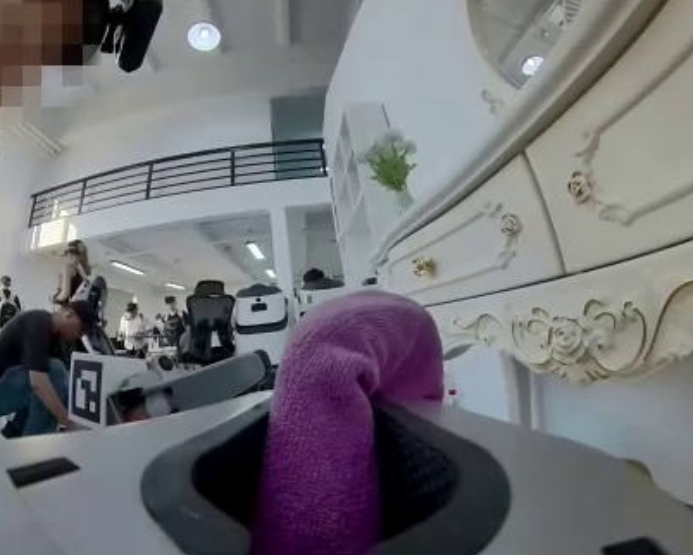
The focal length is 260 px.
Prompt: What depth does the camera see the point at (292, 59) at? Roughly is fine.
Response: 393 cm

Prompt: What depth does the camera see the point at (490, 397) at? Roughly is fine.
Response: 88 cm

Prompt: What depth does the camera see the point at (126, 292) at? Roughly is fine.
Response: 506 cm

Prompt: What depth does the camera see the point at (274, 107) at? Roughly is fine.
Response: 396 cm

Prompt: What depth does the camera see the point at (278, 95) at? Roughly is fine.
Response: 385 cm

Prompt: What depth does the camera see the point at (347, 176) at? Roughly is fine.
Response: 165 cm

